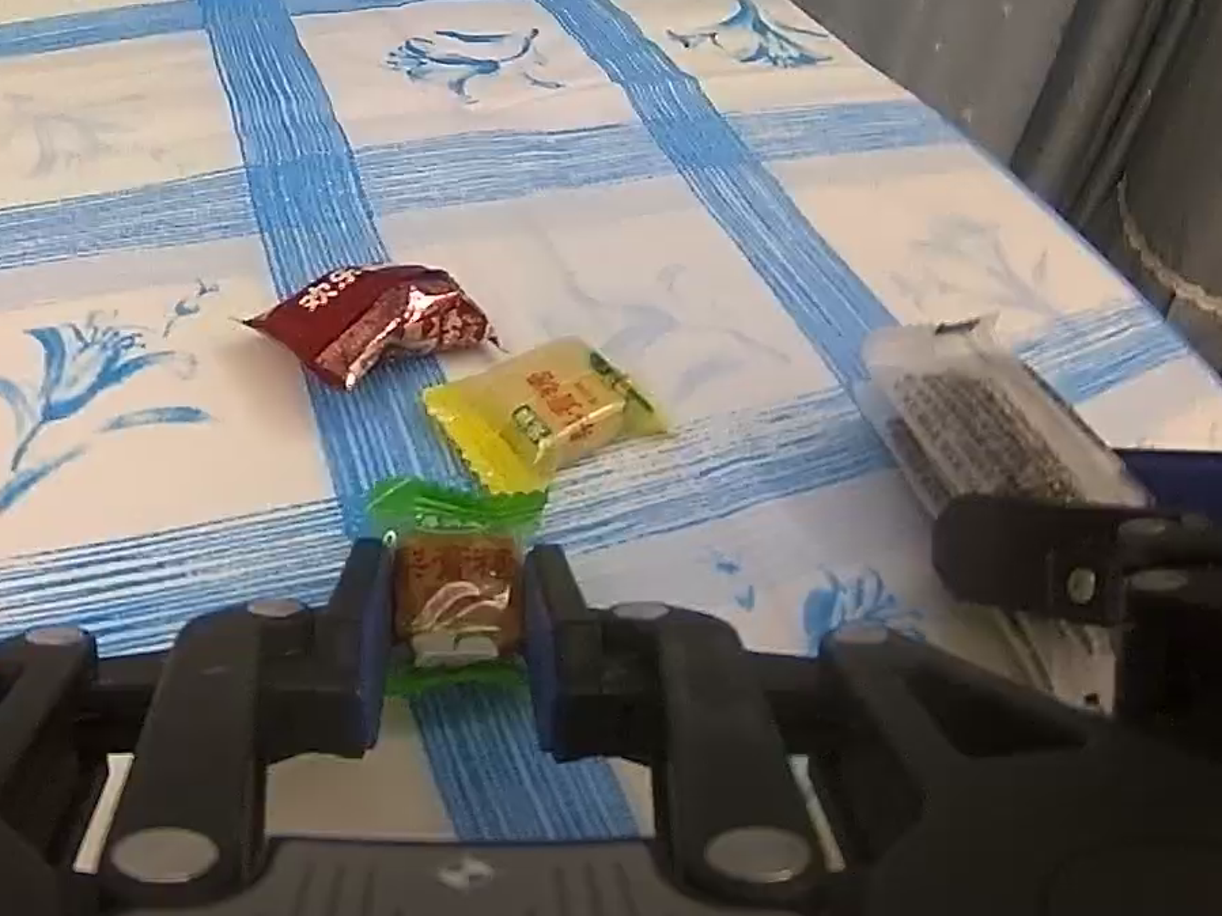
Viewed from the camera, which direction does the small green-wrapped candy at [458, 578] move if it trades places with the packet at [982, 412]: left or right? right
Would a person facing the camera see the yellow candy at [549, 401] to the left of the packet at [982, 412]? no
Suppose you skip the small green-wrapped candy at [458, 578] except when it is farther from the camera than the dark red candy at [373, 320]. Do you skip the small green-wrapped candy at [458, 578]? yes
Reading the image line by line, starting at the top like a page of text, which of the small green-wrapped candy at [458, 578] or the packet at [982, 412] comes later? the small green-wrapped candy
Moving your eyes upward from the bottom of the picture, which do you hit first: the dark red candy at [373, 320] or the small green-wrapped candy at [458, 578]? the small green-wrapped candy
